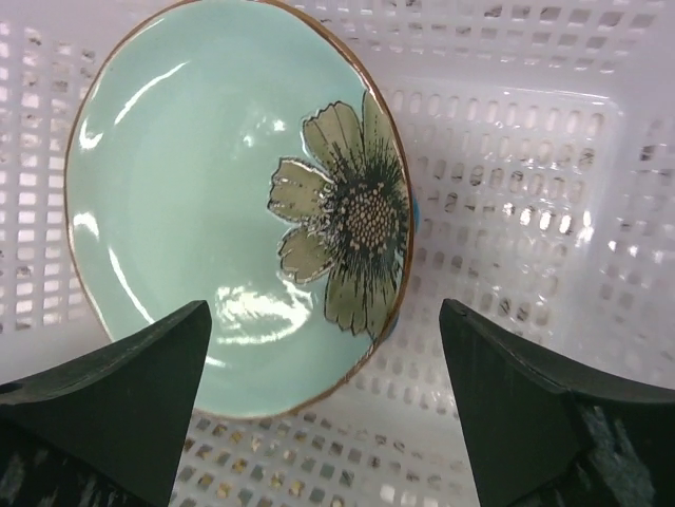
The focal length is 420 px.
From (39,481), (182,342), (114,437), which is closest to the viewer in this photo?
(39,481)

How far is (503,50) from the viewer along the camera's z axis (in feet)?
0.610

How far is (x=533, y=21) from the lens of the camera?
0.163 meters

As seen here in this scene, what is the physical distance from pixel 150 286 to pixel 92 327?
80mm

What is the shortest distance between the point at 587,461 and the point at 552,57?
0.178m

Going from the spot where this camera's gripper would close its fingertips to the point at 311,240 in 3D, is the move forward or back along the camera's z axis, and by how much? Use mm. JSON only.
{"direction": "forward", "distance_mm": 43}

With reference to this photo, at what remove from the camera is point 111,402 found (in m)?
0.085

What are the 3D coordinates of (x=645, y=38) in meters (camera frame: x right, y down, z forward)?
(0.114, -0.081, 0.153)

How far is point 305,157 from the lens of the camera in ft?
0.606

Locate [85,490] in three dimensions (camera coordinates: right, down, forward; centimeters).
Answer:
(-4.8, 4.4, 7.7)

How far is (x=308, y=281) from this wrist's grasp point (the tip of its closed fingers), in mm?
47

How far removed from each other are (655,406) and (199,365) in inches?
4.92

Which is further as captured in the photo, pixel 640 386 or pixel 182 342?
pixel 182 342

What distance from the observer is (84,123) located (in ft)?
0.691

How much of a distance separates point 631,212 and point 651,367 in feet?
0.222

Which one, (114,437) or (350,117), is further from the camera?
(350,117)

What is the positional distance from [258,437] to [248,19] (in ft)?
0.655

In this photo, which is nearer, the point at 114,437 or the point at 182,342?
the point at 114,437

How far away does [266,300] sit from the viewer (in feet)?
0.665

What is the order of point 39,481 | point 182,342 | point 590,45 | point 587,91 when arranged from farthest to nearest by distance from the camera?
point 587,91, point 590,45, point 182,342, point 39,481

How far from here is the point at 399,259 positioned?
0.540ft

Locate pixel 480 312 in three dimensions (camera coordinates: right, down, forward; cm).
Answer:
(7.4, 3.0, 21.9)

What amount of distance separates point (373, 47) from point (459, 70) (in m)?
0.044

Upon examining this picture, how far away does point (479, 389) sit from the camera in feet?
0.352

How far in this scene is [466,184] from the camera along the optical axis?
21.4 cm

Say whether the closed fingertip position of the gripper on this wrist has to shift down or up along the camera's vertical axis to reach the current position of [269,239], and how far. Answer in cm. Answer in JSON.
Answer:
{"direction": "up", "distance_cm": 2.8}

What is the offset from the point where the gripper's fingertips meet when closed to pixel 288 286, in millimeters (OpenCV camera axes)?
(-19, -5, 49)
